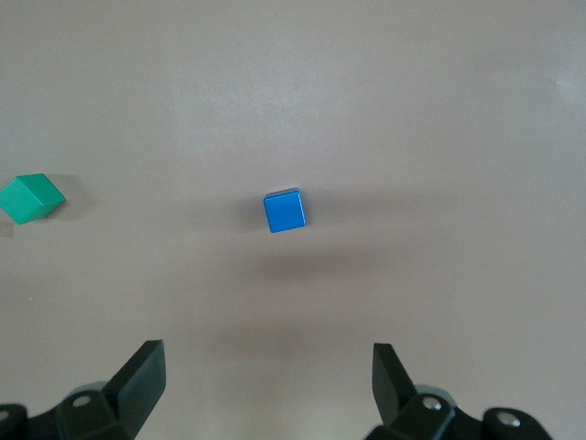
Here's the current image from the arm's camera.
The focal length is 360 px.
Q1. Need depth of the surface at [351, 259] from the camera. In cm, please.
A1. 54.7 centimeters

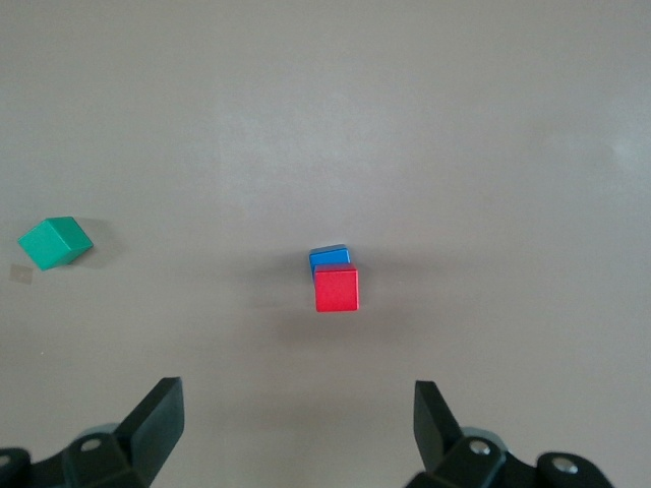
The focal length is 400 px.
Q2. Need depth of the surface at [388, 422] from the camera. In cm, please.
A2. 58.2 centimeters

